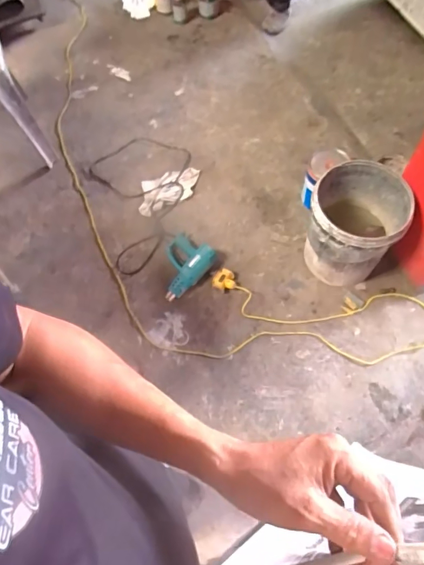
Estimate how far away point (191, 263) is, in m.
1.520
